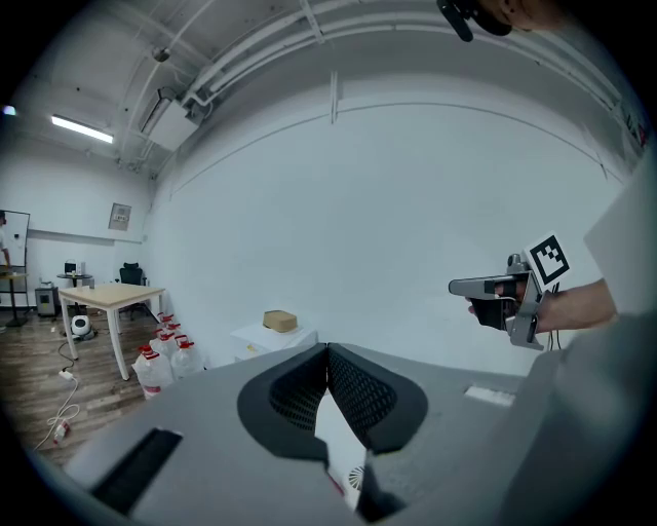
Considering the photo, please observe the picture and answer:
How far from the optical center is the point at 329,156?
0.79 meters

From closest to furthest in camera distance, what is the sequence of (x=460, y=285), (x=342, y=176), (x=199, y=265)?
1. (x=460, y=285)
2. (x=342, y=176)
3. (x=199, y=265)

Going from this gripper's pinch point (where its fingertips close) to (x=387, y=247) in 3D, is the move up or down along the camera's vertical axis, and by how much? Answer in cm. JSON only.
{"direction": "up", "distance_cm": 13.4}

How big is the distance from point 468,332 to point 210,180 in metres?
2.25

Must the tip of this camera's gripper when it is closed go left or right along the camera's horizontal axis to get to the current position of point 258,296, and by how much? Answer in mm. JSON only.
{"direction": "left", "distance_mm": 455}

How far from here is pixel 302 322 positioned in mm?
799

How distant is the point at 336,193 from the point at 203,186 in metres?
1.51

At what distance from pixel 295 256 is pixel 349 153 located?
0.65 m

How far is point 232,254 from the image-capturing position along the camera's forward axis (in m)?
1.01

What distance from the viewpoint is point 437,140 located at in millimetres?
589

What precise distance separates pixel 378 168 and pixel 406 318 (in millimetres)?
735

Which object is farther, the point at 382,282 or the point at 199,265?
the point at 199,265

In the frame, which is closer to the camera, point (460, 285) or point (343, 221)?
point (460, 285)

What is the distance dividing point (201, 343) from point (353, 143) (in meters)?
2.06

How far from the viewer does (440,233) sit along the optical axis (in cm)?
59.4

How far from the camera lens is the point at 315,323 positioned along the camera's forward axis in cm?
77.4

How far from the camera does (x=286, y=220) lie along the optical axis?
860 millimetres

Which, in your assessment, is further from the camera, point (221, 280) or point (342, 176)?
point (221, 280)

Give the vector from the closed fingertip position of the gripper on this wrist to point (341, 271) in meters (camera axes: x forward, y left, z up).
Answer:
(0.629, -0.047, 0.020)

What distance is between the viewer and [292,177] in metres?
0.87

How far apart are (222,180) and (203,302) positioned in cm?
111.0

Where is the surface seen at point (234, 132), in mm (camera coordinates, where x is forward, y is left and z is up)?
(1175, 992, 1388)

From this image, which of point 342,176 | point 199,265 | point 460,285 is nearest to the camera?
point 460,285

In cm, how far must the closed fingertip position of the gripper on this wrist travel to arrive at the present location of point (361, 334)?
66.1

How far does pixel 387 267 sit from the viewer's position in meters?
0.67

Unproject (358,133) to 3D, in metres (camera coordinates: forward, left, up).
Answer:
(0.735, -0.168, 0.764)

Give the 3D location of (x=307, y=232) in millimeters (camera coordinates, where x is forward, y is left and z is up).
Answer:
(810, 118, 171)
